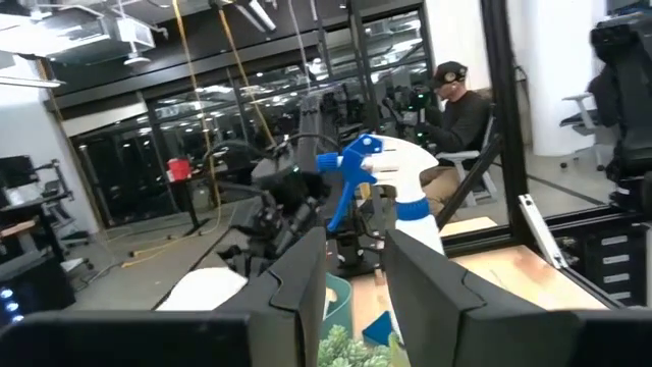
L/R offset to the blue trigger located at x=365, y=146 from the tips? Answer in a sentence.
To line the gripper up with the blue trigger located at x=365, y=146, it needs to move 1.0 inches right.
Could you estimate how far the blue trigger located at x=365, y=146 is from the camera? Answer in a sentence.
From the lens, the blue trigger located at x=365, y=146 is about 12.4 inches away.
